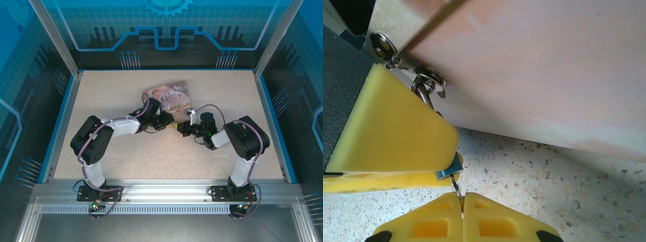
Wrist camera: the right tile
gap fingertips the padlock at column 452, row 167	19 millimetres.
